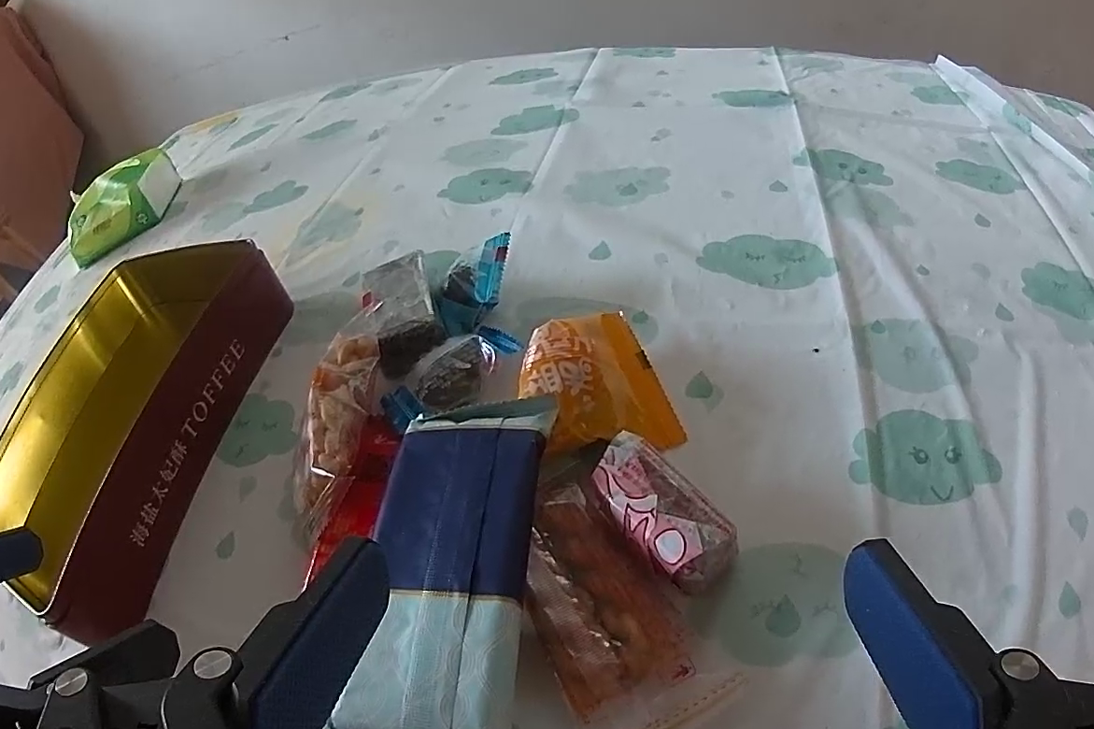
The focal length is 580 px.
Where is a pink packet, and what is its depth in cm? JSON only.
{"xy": [660, 512], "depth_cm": 17.0}
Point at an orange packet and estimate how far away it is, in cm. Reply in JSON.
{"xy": [595, 380], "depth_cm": 21.1}
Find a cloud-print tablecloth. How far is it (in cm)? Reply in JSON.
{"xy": [941, 324], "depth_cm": 24.7}
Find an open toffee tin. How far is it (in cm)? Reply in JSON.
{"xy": [147, 427], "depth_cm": 19.8}
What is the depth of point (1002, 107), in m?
0.381
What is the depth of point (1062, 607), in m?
0.154
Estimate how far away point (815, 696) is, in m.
0.155
